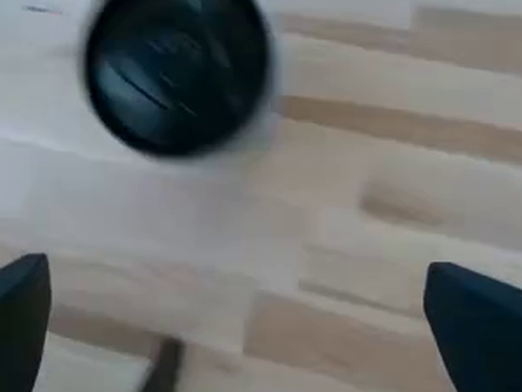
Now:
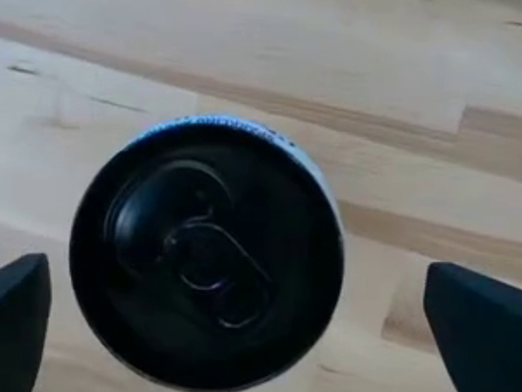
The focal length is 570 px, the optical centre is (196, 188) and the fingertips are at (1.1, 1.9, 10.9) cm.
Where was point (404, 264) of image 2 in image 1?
[375, 149]
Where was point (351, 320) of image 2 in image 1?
[332, 202]
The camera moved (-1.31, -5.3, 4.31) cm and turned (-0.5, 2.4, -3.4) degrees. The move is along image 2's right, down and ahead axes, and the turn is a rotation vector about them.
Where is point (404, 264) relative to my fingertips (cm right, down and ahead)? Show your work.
Match in image 1: (375, 149)
Lens distortion: small
Without the rotation = (375, 149) rotated by (0.5, -2.4, 3.4) degrees = (351, 154)
Shift in y = 154 - 264 = -110 px
Pixels from centre = 154 - 188 = -34 px
Depth = (focal length * move down - pixels from centre * move ahead) / shift = (570 * (-5.3) - (-34) * 4.31) / (-110) = (-3021 - (-146.54)) / (-110) = -2874.46 / (-110) = 26.1 cm
Right of the camera = (x - centre x) * depth / focal length = (404 - 196) * 26.1 / 570 = 9.5 cm
Down from the camera = (y - centre y) * depth / focal length = (264 - 188) * 26.1 / 570 = 3.5 cm
Offset = (right, down, depth) - fingertips = (9.5, 3.5, 26.1) - (1.1, 1.9, 10.9) = (8.4, 1.6, 15.2) cm
Between the fingers? no
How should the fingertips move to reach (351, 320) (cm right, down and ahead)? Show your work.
Match in image 1: (332, 202)
Lens distortion: small
Without the rotation = (332, 202) rotated by (0.5, -2.4, 3.4) degrees = (306, 204)
Shift in y = 204 - 320 = -116 px
Pixels from centre = 204 - 188 = 16 px
Depth = (focal length * move down - pixels from centre * move ahead) / shift = (570 * (-5.3) - 16 * 4.31) / (-116) = (-3021 - 68.96) / (-116) = -3089.96 / (-116) = 26.6 cm
Right of the camera = (x - centre x) * depth / focal length = (351 - 196) * 26.6 / 570 = 7.2 cm
Down from the camera = (y - centre y) * depth / focal length = (320 - 188) * 26.6 / 570 = 6.2 cm
Offset = (right, down, depth) - fingertips = (7.2, 6.2, 26.6) - (1.1, 1.9, 10.9) = (6.1, 4.3, 15.7) cm
Between the fingers? no
